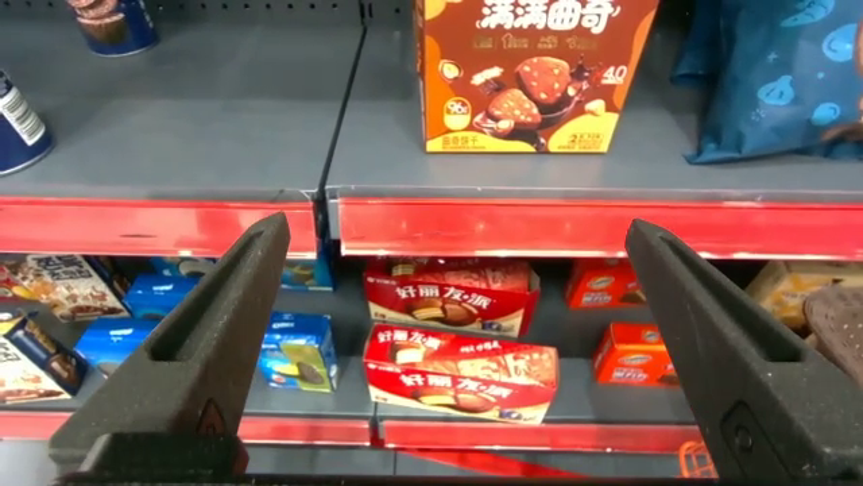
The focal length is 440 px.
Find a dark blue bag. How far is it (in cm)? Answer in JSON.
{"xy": [786, 105], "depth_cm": 27.9}
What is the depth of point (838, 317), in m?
0.302
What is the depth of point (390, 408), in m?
0.607
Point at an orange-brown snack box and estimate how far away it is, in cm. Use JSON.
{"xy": [441, 371], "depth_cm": 52.9}
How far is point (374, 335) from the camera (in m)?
0.563
